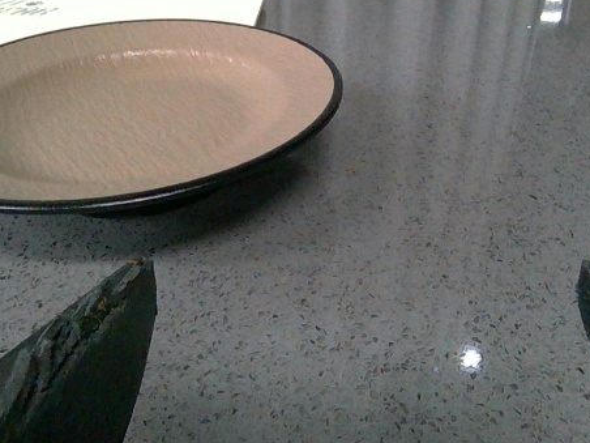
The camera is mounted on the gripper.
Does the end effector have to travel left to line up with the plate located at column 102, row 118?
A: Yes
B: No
A
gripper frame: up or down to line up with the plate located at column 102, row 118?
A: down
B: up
A
